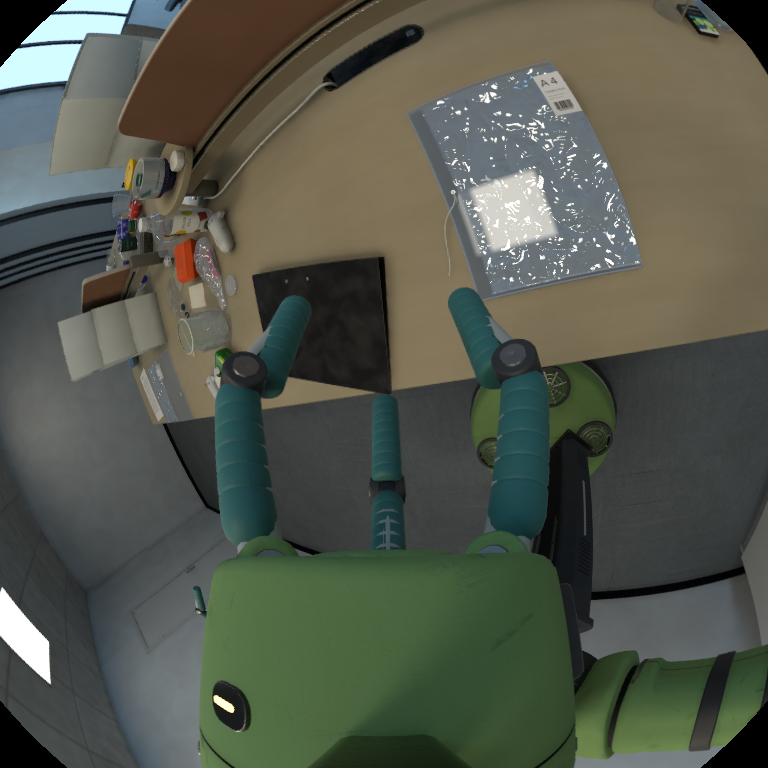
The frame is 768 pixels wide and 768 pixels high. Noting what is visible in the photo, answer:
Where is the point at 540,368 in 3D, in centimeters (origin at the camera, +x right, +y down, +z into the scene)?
(4.4, -0.4, 7.7)

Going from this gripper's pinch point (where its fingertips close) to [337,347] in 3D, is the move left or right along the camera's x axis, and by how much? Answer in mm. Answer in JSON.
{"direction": "left", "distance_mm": 83}

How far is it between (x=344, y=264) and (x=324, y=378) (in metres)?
0.232

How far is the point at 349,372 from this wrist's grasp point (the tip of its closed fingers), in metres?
0.423

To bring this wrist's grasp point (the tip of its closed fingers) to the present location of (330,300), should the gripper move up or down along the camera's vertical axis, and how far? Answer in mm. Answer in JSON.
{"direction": "up", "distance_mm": 131}

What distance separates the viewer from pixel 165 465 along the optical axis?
143.15 inches

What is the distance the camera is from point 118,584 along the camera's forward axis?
221.0cm

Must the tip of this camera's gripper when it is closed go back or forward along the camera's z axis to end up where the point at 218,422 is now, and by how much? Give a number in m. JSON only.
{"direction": "back", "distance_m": 0.060}

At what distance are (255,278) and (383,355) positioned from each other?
1.082 ft

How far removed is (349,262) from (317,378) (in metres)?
0.249

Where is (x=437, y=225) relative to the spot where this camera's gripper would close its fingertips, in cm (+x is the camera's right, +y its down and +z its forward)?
(7.7, -21.2, 25.1)

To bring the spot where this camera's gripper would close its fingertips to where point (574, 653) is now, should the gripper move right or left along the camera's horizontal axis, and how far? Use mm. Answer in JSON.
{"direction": "right", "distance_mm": 58}

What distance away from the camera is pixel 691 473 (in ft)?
2.592

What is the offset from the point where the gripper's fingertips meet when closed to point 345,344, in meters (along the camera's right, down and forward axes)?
(-0.067, -0.057, 0.394)

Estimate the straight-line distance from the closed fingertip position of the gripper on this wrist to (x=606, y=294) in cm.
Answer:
35.0

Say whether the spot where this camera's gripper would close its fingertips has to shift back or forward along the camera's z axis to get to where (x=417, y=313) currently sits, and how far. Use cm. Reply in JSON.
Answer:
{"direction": "forward", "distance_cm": 31.8}

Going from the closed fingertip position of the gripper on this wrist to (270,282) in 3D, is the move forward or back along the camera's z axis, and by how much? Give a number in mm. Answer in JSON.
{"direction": "forward", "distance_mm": 420}

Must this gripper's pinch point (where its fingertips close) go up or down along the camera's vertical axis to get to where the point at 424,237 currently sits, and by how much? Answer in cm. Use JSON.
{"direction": "up", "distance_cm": 19.9}

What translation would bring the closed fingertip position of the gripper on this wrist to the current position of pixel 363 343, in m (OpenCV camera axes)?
(-0.034, -0.055, 0.374)

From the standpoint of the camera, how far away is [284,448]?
210.9 centimetres
